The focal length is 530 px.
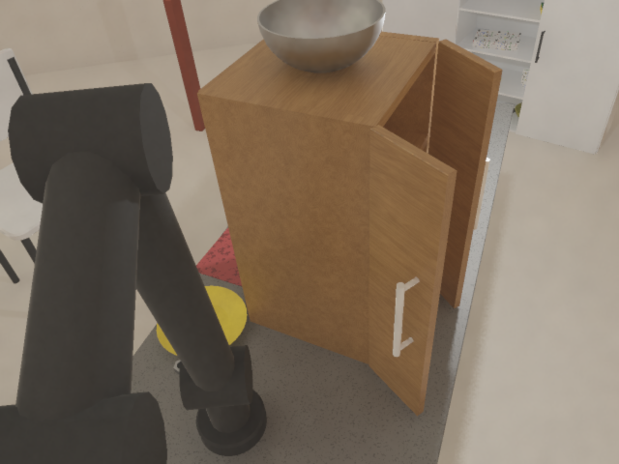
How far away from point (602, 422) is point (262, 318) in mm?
1184

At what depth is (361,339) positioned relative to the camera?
3.116 ft

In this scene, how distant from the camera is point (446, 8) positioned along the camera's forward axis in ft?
8.371

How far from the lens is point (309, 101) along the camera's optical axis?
704 mm

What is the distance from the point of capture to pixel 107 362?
33.8 cm

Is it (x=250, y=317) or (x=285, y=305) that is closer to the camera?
(x=285, y=305)

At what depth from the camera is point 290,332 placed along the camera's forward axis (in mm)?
1042

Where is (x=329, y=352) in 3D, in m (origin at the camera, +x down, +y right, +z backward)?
(0.230, 0.038, -1.018)

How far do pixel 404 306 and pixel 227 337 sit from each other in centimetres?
41.7

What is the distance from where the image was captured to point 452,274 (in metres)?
1.027

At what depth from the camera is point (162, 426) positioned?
36.7cm

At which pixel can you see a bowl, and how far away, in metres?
[321,25], 0.827 metres

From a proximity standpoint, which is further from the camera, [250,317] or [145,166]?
[250,317]

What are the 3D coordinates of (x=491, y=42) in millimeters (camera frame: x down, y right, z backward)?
(-938, 899, -2629)

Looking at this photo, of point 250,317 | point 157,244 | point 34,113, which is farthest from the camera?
point 250,317

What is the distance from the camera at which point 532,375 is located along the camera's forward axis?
1.734 metres

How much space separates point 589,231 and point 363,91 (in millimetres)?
1853

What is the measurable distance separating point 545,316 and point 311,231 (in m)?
1.401
